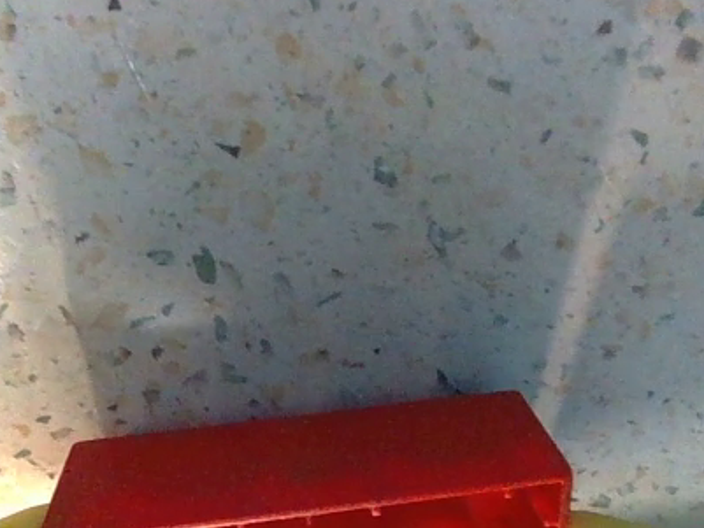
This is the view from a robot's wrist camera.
| the red lego at 304,479 distance from point 86,355 | 3.5 cm |
| camera depth of the red lego at 304,479 | 8.5 cm |
| point 58,337 z-depth | 9.1 cm |
| point 418,72 distance from lens | 8.5 cm |
| point 550,274 depth estimate | 9.8 cm |
